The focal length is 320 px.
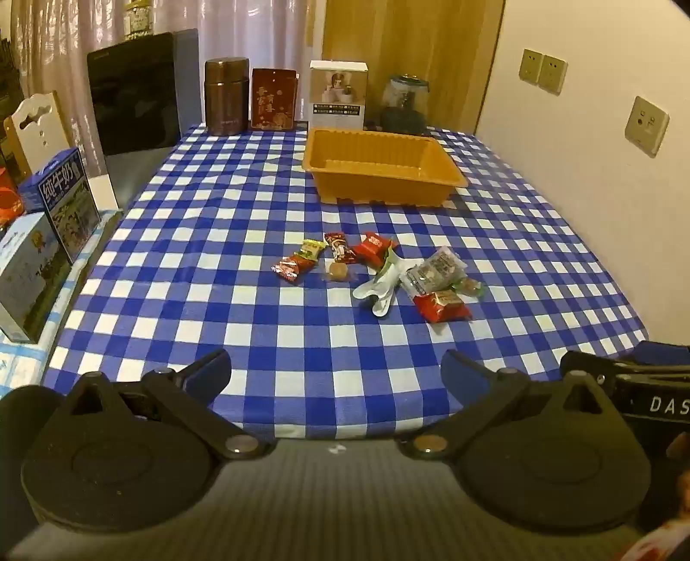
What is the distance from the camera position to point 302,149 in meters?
0.676

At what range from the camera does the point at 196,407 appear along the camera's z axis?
70 mm

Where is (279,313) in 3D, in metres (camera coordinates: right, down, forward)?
(-0.061, 0.045, 0.345)

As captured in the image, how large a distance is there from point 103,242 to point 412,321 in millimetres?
967

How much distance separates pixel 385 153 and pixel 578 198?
17.24 inches

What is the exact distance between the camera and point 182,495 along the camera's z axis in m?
0.041

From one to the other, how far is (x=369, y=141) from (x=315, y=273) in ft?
1.204

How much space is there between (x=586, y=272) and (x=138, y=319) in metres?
0.688

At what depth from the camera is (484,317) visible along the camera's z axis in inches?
14.29

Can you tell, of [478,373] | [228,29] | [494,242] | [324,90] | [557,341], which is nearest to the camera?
[478,373]

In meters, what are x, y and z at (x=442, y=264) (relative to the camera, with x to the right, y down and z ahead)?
(0.132, -0.010, 0.384)

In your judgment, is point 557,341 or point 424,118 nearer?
point 557,341

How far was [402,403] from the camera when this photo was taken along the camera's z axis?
10.99 inches

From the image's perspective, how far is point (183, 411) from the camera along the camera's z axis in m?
0.068

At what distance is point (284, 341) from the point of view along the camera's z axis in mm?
321

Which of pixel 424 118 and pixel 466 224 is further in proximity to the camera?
pixel 424 118

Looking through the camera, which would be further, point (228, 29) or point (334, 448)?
point (228, 29)

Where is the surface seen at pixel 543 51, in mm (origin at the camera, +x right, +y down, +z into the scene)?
(508, -544, 521)

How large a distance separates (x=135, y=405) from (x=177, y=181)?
0.563 metres

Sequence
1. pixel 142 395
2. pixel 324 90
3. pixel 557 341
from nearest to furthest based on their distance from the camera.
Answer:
pixel 142 395 < pixel 557 341 < pixel 324 90

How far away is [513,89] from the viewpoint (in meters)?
0.673

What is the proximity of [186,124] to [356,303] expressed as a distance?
0.882 meters

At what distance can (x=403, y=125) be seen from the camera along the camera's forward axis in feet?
2.457
